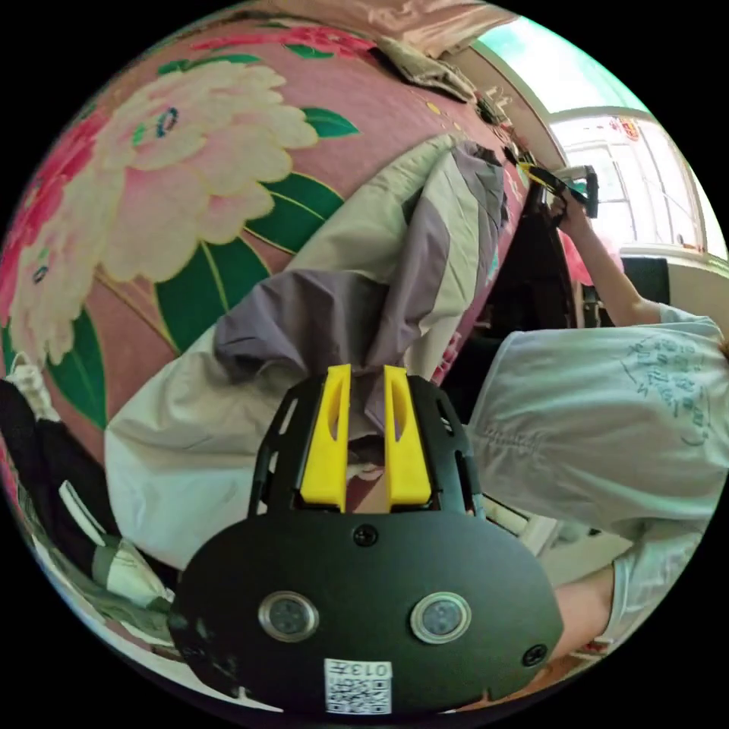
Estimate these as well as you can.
Input: Roughly how much farther back than pixel (x=304, y=487) is pixel (x=215, y=345)?
Output: Estimated 10.9 cm.
Input: How far does the camera sit from pixel (x=326, y=480)?
Output: Estimated at 6.5 cm.
Input: Who's closer to the camera, pixel (x=209, y=426) or pixel (x=290, y=243)?
Output: Pixel (x=209, y=426), by the look of it.
